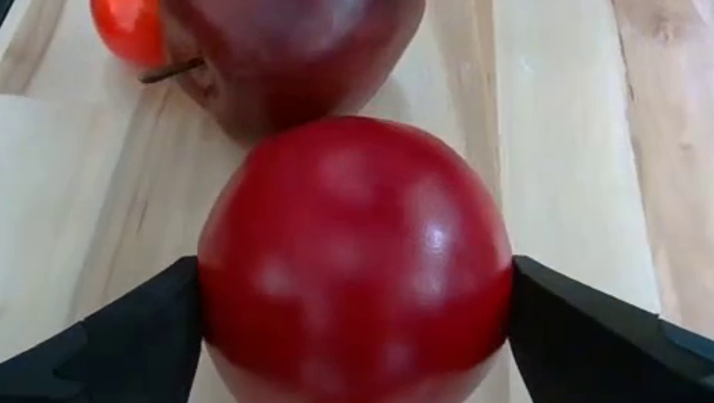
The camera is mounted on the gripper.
Can you tell how far the small orange-red tomato near (124, 8) is from the camera, in millimeters? A rough figure will do. Answer: roughly 150 millimeters
Is the dark red apple near (292, 17) nearer the camera than the round red fruit near (352, 280) is? Answer: no
Estimate the camera's range to the spot at (310, 304). Measure in millimeters. A rough figure will do. Answer: roughly 82 millimeters
Tell me how far into the scene the spot at (657, 128) sits, measured from the camera. Measure in millimeters. A rough figure will do. Answer: roughly 176 millimeters
